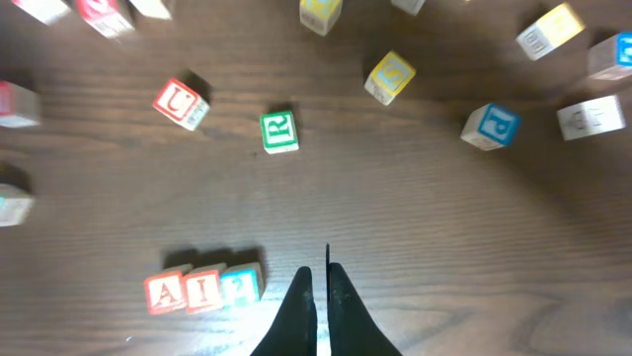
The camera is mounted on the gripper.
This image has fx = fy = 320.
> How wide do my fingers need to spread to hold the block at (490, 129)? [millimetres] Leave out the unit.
41
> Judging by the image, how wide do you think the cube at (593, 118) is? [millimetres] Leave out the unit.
29
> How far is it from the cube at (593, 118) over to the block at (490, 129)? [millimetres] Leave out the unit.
95
